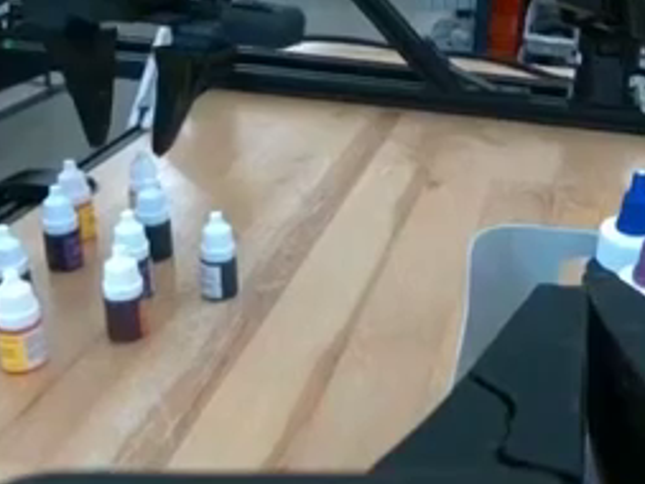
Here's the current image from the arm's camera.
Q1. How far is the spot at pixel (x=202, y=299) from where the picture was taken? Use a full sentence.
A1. The spot at pixel (x=202, y=299) lies at roughly 0.471 metres from the camera.

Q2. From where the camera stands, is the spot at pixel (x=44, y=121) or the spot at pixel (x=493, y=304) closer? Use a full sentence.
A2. Between the spot at pixel (x=44, y=121) and the spot at pixel (x=493, y=304), the one closer to the camera is the spot at pixel (x=493, y=304).

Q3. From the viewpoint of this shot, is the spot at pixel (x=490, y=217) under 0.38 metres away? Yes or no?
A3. No.

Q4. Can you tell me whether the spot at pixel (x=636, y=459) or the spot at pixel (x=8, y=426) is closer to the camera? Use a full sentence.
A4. Checking the spot at pixel (x=636, y=459) against the spot at pixel (x=8, y=426), the one with less depth is the spot at pixel (x=636, y=459).

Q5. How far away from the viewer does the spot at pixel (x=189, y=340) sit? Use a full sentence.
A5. The scene depth at the spot at pixel (x=189, y=340) is 0.438 metres.

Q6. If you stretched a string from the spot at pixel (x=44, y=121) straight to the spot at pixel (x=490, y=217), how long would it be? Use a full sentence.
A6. The spot at pixel (x=490, y=217) lies at a distance from the spot at pixel (x=44, y=121) of about 2.673 metres.

